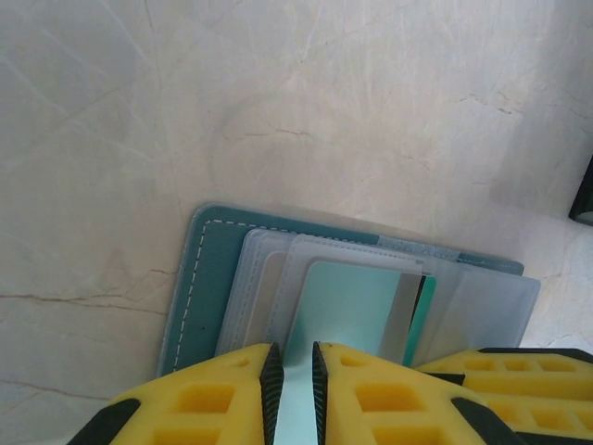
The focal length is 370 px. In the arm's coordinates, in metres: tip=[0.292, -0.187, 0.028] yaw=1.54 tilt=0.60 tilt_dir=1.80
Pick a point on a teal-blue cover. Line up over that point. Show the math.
Teal-blue cover: pixel (219, 227)
Spot straight below the gripper: (282, 349)
Error right in the picture: about -0.013 m
Error up in the picture: about 0.036 m
Picture right, in the arm's axes = (cos(yaw), sin(yaw)) = (cos(1.54), sin(1.54)) = (0.031, 1.000)
Picture up, in the arm's axes = (-sin(yaw), cos(yaw)) = (-1.000, 0.031)
Move = error right * picture right + error up * picture up = -0.013 * (0.031, 1.000) + 0.036 * (-1.000, 0.031) = (-0.036, -0.012) m
Target = tip + move = (0.292, -0.187) + (-0.036, -0.012) = (0.256, -0.199) m
Distance to move = sqrt((-0.036)^2 + (-0.012)^2) = 0.038 m
Lined up to begin with (within 0.02 m)? 0.038 >= 0.02, so no
